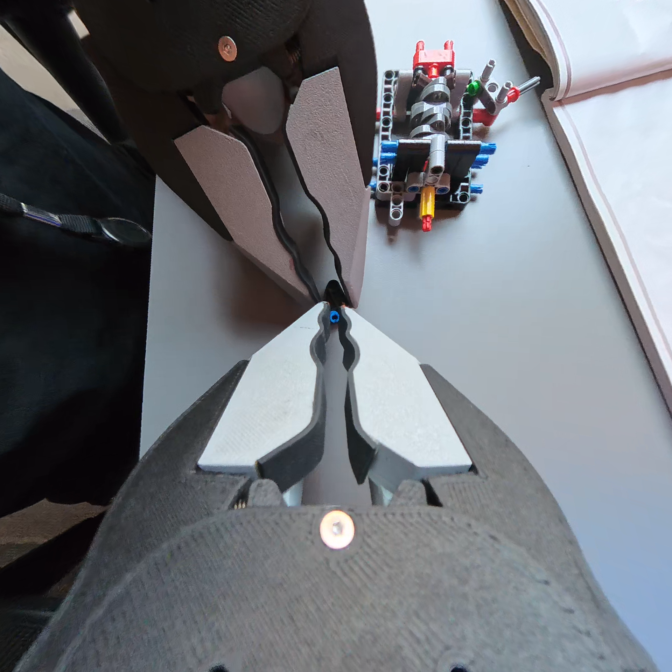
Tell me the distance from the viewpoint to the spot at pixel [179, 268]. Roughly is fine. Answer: Roughly 18 cm
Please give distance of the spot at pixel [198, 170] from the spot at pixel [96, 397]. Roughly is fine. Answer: Roughly 17 cm
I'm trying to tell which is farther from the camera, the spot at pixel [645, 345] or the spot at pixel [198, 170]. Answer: The spot at pixel [645, 345]
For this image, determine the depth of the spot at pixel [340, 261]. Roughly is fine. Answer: Roughly 14 cm
